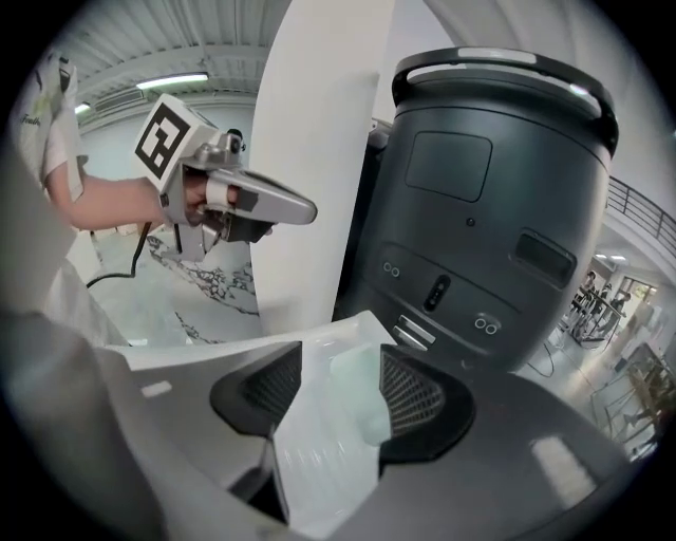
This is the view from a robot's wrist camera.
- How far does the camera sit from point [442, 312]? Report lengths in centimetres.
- 29.6 centimetres
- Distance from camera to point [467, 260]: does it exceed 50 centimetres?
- no
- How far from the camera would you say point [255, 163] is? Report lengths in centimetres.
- 23.8 centimetres
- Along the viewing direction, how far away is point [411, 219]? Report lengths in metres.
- 0.314 metres
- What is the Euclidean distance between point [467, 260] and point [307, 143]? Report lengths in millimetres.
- 372 millimetres
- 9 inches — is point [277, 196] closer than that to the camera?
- yes
